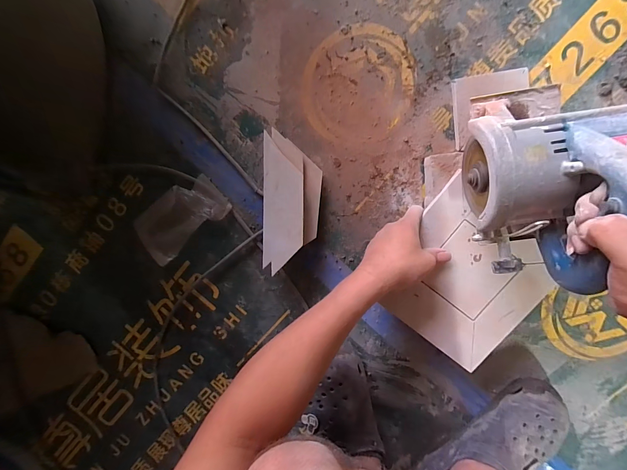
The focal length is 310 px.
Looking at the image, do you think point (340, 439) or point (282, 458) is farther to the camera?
point (340, 439)

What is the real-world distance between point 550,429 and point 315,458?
45.4cm

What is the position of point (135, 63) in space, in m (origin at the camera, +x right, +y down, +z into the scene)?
(-0.272, -0.263, 0.469)

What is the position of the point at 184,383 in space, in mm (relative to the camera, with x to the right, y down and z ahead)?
(-220, 253, 523)

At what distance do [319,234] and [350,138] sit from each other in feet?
0.50

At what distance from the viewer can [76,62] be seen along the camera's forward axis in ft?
1.41

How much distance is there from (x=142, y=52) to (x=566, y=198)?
23.08 inches

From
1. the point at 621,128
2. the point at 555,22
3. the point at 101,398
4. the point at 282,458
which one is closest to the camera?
the point at 282,458

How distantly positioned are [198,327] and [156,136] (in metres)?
0.32

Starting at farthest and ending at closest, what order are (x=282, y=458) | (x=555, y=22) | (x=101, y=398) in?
(x=101, y=398)
(x=555, y=22)
(x=282, y=458)

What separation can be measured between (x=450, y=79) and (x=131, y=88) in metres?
0.47

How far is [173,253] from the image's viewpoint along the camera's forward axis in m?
0.48

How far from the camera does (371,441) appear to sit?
44.3 cm

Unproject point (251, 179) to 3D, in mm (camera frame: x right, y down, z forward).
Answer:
(-96, -86, 477)

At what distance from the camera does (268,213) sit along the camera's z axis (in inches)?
17.41

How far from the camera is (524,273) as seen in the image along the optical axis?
40.5 centimetres

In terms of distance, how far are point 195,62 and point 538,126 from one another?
45.8 cm

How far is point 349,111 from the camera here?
45.5cm

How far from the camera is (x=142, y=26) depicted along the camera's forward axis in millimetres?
463

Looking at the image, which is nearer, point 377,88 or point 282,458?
point 282,458

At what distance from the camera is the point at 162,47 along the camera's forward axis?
465 millimetres

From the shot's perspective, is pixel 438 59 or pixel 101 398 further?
pixel 101 398

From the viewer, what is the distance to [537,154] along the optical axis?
0.922 feet
